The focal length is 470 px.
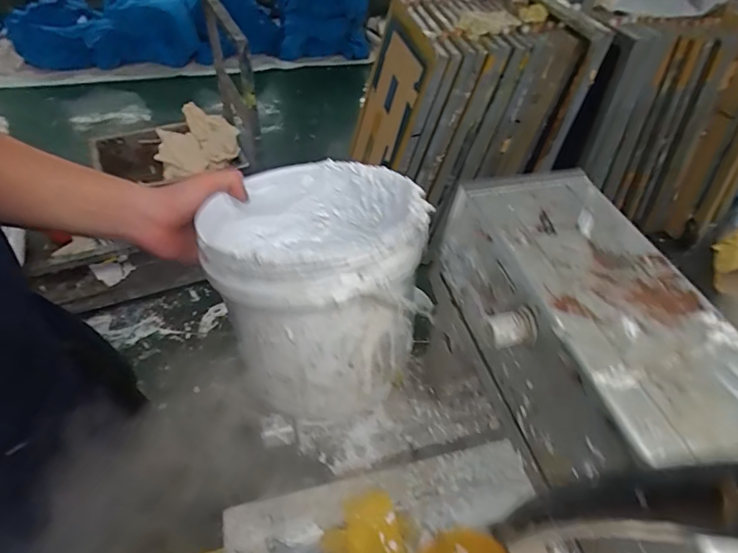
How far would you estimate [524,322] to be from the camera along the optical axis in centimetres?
30.4

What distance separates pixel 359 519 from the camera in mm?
441

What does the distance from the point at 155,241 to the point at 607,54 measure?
1.398 meters

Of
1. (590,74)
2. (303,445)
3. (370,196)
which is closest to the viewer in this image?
(303,445)

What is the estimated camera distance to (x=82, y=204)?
1.459ft

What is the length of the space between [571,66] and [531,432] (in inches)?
58.96

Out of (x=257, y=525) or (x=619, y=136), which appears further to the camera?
(x=619, y=136)

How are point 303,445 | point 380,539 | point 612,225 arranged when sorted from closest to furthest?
point 612,225 → point 380,539 → point 303,445

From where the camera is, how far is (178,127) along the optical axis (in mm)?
1777

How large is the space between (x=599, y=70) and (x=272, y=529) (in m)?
1.457

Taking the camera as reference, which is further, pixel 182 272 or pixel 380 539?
pixel 182 272

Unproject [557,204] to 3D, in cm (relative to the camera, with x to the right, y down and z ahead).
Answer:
(14.7, -5.6, 36.5)

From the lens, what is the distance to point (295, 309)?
395mm

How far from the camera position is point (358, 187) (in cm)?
54.2

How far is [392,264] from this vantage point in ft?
1.326

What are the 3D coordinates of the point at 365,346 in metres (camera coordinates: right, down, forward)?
(-0.004, 0.067, 0.450)

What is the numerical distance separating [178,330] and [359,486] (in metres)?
1.359

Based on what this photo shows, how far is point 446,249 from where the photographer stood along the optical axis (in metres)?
0.420

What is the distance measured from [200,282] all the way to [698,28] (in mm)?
1904

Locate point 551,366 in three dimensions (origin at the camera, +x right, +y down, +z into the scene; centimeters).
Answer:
(11.2, 5.6, 28.9)

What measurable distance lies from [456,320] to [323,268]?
13.3cm

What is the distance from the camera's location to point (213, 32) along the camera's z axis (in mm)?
1657

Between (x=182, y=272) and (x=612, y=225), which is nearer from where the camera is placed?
(x=612, y=225)
